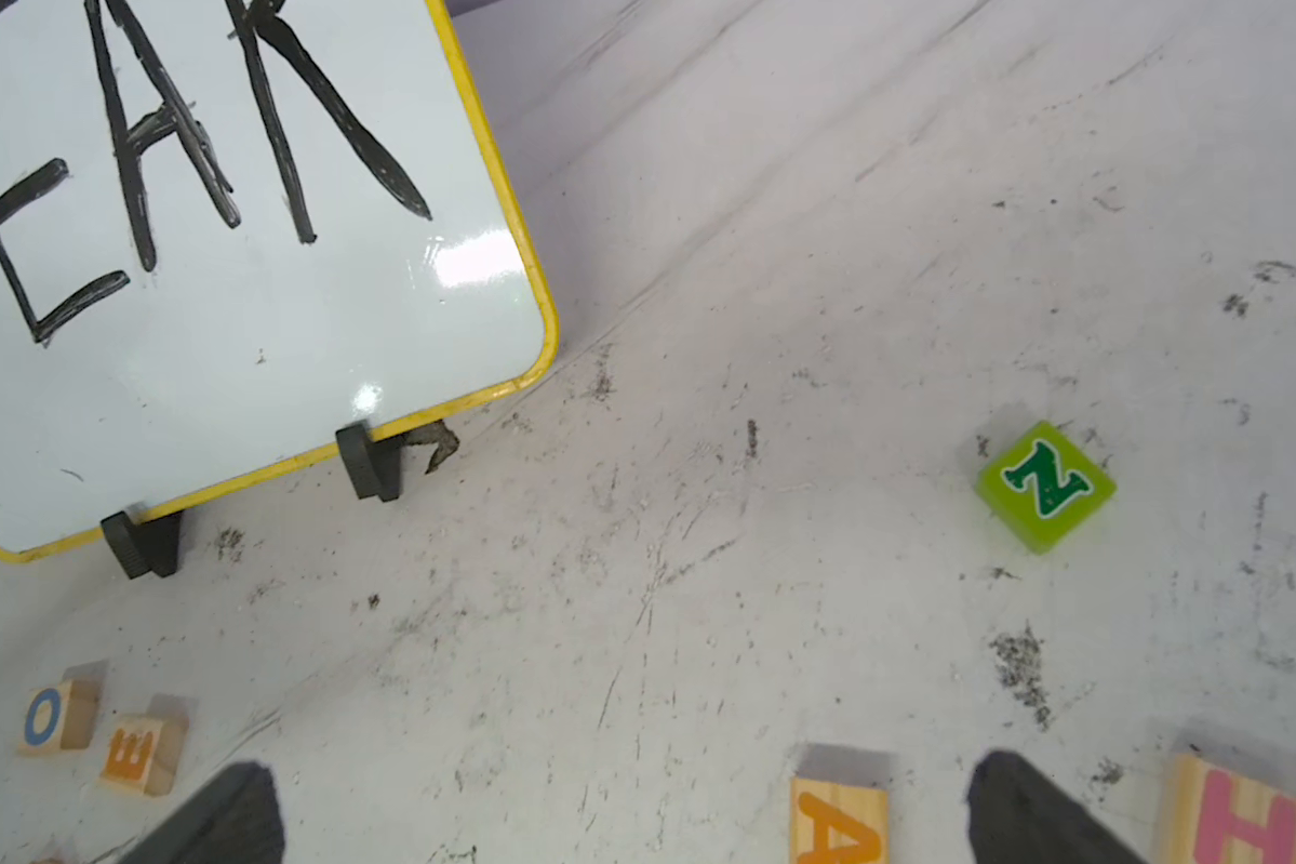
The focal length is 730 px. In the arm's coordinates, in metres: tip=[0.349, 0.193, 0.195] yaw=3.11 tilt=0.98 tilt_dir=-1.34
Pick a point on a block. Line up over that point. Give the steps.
Block: pixel (837, 843)
Spot straight below the gripper: (807, 786)
Error right in the image ~ 0.007 m
Error up in the image ~ -0.015 m
Image right, in the arm's axes = (cos(yaw), sin(yaw)) = (cos(3.11), sin(3.11)) = (-1.000, 0.032)
Image up, in the arm's axes = (-sin(yaw), cos(yaw)) = (-0.032, -1.000)
Move = error right * image right + error up * image up = 0.007 * (-1.000, 0.032) + (-0.015) * (-0.032, -1.000) = (-0.007, 0.015) m
New position = tip + move = (0.349, 0.193) + (-0.007, 0.015) = (0.342, 0.208) m
Length of the move = sqrt((-0.007)**2 + 0.015**2) = 0.017 m
Lined up to begin with (within 0.02 m)? 0.017 < 0.02, so yes
